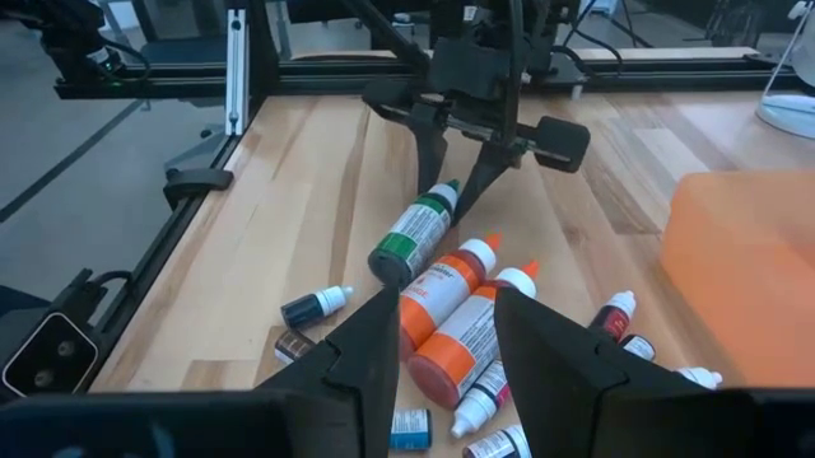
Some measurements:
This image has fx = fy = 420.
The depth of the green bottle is 29.3cm.
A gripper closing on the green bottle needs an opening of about 3.6cm.
